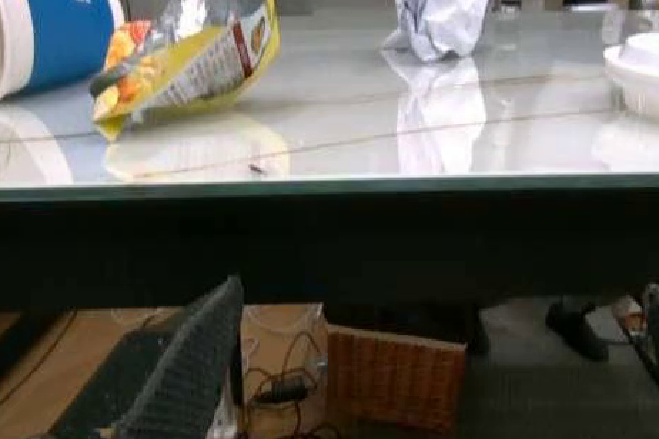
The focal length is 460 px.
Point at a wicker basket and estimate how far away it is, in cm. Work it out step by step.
Location: (397, 376)
Edge pixels: (328, 370), (459, 388)
Size in the image = √((459 - 328)² + (388 - 370)²) = 132 px
Physical size ≈ 29.2 cm
Depth = focal length · physical size / size in the image = 460 · 29.2 / 132 = 101.8 cm
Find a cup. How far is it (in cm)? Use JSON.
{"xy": [19, 14], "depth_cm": 26.7}
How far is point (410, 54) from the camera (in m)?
0.421
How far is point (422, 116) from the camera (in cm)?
24.6
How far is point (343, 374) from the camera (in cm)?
101.9
